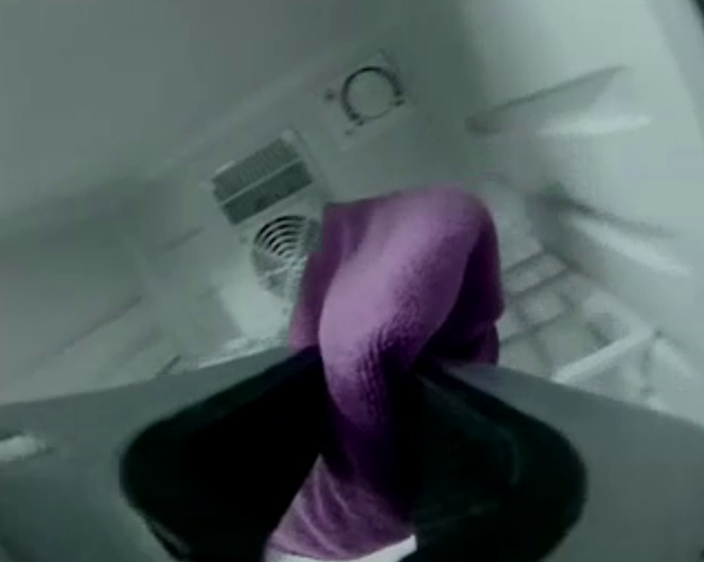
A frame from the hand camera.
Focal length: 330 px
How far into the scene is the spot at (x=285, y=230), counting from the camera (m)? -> approximately 0.282m
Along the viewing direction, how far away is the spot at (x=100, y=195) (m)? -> approximately 0.258m
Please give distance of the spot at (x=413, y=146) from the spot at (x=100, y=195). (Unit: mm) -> approximately 280mm
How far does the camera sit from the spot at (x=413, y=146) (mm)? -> approximately 234mm
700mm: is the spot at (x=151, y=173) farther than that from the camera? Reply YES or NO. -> NO
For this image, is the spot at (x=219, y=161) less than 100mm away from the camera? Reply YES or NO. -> NO
